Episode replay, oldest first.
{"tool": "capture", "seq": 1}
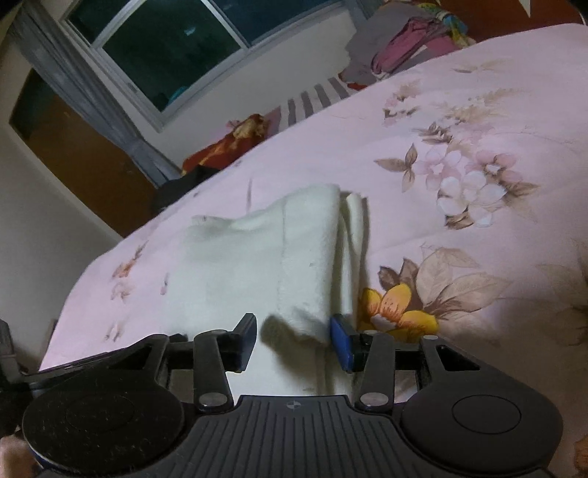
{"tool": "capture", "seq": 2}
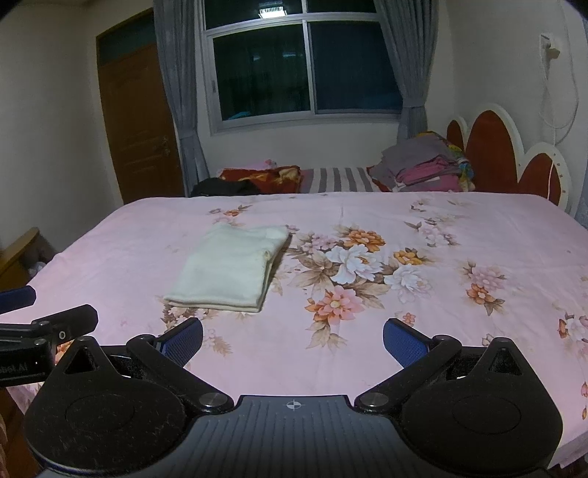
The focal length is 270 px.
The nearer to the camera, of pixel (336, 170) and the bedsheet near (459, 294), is the bedsheet near (459, 294).
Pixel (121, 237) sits 0.718 meters from the camera.
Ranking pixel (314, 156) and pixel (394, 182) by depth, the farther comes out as pixel (314, 156).
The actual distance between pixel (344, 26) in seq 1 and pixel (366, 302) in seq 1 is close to 1.811 meters.
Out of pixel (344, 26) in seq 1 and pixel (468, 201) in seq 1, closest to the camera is pixel (468, 201) in seq 1.
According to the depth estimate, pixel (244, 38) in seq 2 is 1.715 meters from the camera.
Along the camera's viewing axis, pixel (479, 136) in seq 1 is 0.200 meters out.
